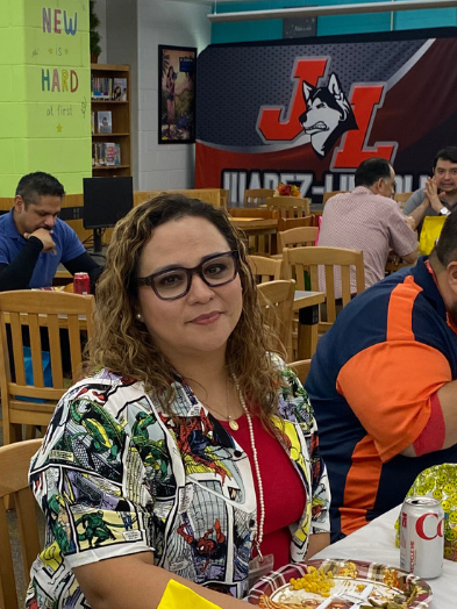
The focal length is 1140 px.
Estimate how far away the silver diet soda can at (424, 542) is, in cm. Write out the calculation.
Opposite edges: (422, 496), (422, 578)
True size ≈ 12.3 cm
Apparent size = 578 − 496 = 82 px
Distance = focal length × true size / apparent size = 1140 × 12.3 / 82 = 171.0 cm
